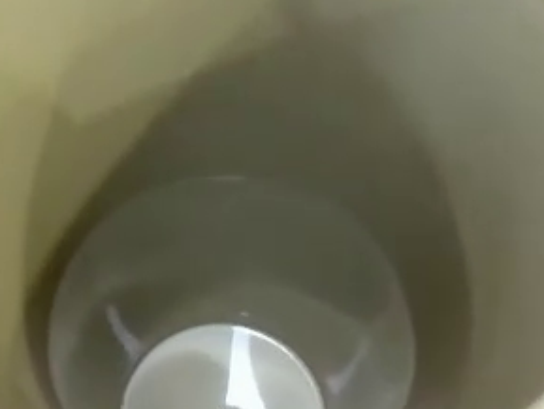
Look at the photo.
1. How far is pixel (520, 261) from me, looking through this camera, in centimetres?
around 10.6 centimetres
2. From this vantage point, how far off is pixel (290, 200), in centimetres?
around 16.1 centimetres
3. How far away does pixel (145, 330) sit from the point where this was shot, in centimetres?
around 16.4 centimetres
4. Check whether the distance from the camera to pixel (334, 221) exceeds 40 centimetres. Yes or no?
no
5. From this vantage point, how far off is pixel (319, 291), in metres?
around 0.165 metres
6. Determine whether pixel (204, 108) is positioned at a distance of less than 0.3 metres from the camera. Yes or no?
yes
